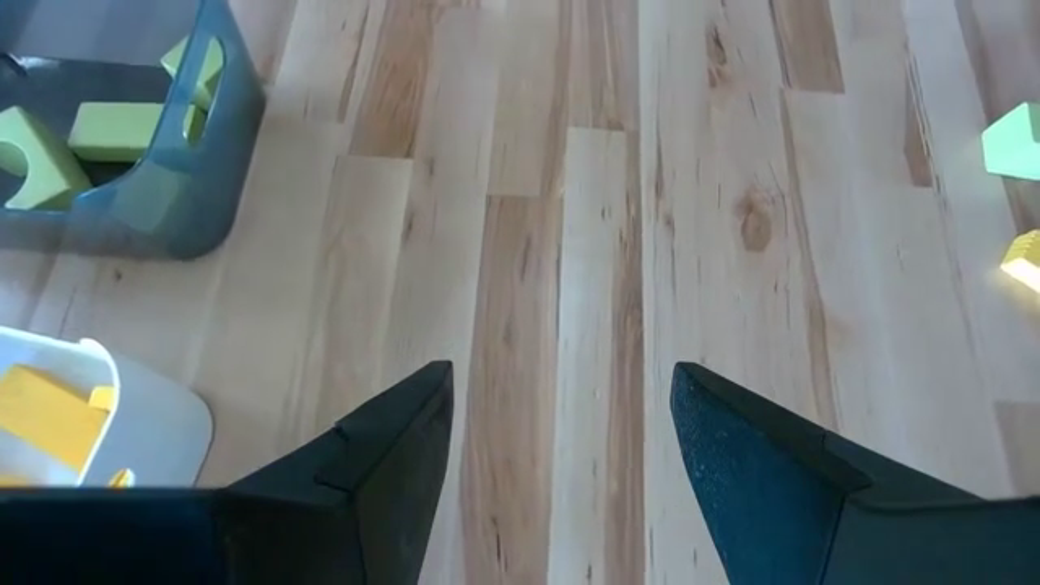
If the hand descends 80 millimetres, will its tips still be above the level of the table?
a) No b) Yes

b

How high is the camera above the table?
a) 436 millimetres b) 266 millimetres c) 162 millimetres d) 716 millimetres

b

